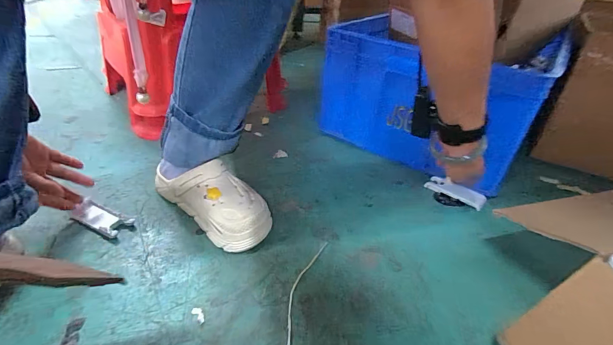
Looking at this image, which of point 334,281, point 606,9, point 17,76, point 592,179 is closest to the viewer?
point 17,76

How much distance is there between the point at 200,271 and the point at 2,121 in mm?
274

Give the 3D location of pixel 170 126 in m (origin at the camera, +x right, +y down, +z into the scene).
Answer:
(-0.197, -0.067, 0.481)

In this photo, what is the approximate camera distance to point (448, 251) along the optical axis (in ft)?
1.798

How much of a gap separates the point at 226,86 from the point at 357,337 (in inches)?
13.92

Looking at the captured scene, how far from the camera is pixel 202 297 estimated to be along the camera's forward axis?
0.424 metres

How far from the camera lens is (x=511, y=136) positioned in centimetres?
60.6

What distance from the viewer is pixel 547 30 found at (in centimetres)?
87.4

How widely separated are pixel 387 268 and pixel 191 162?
1.061 ft

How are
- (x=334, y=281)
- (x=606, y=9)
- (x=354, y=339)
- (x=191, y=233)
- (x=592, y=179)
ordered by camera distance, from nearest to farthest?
1. (x=354, y=339)
2. (x=334, y=281)
3. (x=191, y=233)
4. (x=592, y=179)
5. (x=606, y=9)

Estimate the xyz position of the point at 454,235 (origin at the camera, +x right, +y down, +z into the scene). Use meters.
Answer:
(0.251, 0.106, 0.574)

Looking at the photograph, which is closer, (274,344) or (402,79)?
(274,344)

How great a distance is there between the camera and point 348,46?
681 millimetres

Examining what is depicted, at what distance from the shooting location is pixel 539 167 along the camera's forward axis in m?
0.743

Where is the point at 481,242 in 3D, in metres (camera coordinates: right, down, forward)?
(0.287, 0.114, 0.559)

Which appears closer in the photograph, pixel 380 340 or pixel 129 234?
pixel 380 340

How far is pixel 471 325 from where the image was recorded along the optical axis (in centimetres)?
41.9

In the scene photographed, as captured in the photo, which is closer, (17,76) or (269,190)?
(17,76)

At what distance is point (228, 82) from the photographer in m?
0.442

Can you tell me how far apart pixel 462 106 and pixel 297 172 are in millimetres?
362

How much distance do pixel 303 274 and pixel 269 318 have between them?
77 millimetres

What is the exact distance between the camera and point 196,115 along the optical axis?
0.460 metres

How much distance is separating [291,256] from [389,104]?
1.225 feet
